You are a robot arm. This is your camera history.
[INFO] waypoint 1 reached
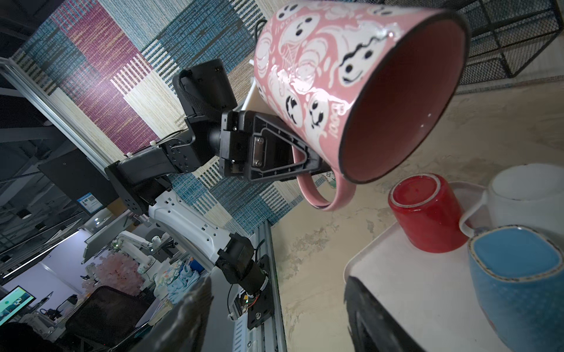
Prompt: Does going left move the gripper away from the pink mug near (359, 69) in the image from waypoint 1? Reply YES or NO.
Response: YES

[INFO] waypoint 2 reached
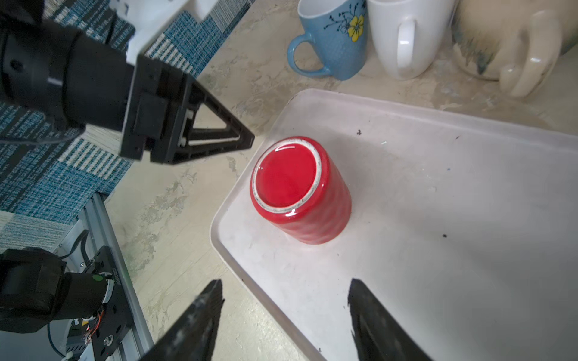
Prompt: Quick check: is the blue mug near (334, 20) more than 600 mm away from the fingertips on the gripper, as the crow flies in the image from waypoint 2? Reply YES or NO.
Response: NO

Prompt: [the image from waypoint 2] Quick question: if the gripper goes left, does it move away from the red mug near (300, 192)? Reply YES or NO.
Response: YES

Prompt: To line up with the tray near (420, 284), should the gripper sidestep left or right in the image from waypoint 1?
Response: right

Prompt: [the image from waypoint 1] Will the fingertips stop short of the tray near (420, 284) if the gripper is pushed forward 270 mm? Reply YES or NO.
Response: NO

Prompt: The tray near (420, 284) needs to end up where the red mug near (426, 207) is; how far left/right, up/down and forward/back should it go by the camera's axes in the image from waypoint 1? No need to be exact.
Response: right by 0 mm / up by 107 mm / back by 11 mm

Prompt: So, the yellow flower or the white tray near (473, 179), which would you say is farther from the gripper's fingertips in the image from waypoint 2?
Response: the yellow flower

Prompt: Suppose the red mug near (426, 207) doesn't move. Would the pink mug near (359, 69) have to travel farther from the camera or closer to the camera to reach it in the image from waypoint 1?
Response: farther

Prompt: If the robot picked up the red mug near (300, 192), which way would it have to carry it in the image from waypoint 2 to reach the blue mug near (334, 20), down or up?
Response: up

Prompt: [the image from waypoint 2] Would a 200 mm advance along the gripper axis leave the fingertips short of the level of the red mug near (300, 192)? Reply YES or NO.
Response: NO

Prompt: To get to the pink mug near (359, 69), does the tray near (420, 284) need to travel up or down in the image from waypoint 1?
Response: up

